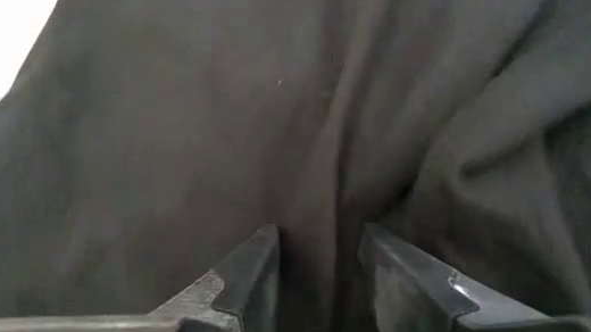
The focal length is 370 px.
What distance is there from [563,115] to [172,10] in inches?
4.77

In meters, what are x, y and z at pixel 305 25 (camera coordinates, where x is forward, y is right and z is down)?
(0.116, 0.003, -0.044)

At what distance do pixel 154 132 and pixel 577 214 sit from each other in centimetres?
12.5

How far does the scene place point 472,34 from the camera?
10.1 cm

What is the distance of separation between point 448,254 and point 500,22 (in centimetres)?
6.3

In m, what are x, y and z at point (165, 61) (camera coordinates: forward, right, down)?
(0.127, -0.045, -0.036)

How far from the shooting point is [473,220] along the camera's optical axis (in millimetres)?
94

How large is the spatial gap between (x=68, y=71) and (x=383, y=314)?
0.427 ft

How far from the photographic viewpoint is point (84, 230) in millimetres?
125

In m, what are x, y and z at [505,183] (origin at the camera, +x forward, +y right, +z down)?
(0.094, 0.053, 0.005)

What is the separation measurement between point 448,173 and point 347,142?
28 mm

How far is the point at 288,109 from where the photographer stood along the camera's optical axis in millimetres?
115

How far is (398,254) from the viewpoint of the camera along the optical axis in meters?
0.084

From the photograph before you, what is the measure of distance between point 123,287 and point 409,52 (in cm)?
11.7

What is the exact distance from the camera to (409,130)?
0.103 metres

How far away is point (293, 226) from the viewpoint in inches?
4.33

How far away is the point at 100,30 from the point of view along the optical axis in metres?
0.130

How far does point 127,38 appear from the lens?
130 mm

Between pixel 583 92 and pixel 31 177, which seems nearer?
pixel 583 92

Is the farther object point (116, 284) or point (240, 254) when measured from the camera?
point (116, 284)
